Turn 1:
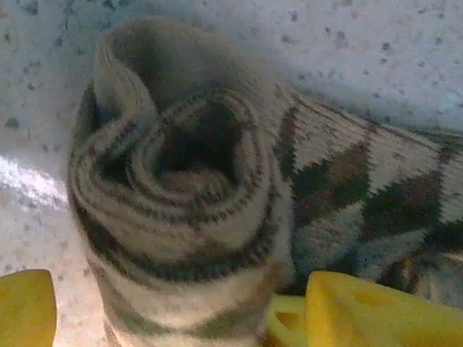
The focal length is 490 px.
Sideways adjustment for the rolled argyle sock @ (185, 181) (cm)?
right 0.1 centimetres
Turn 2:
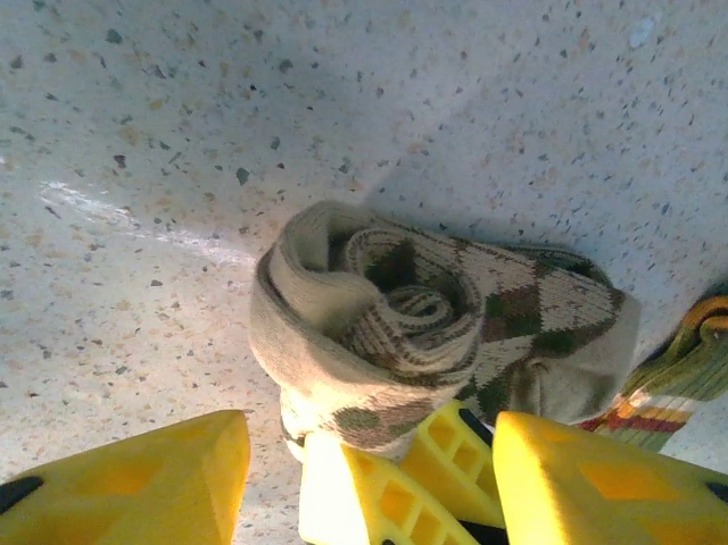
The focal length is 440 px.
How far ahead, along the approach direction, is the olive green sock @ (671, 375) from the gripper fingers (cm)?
11.2 centimetres
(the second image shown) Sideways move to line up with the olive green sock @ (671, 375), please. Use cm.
right 15.4 centimetres
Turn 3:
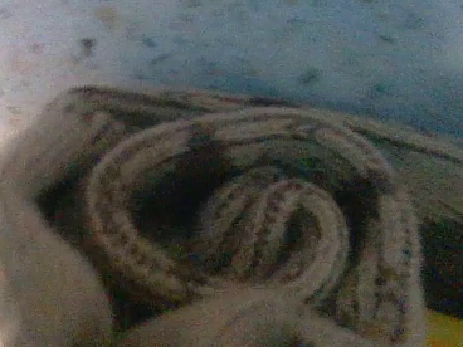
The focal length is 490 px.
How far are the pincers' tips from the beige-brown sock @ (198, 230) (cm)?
2.8 centimetres
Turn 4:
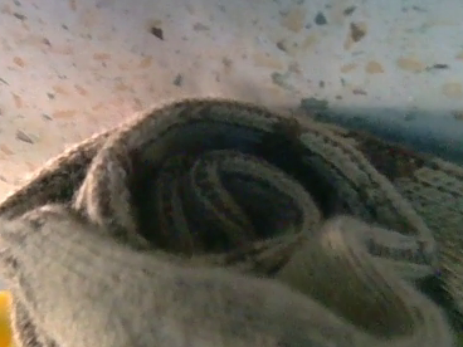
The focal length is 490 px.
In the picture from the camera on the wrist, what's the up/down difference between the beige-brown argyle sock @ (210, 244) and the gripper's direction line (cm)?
up 2.3 centimetres
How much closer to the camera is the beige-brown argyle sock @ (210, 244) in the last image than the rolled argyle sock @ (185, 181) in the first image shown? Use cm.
2.1 centimetres
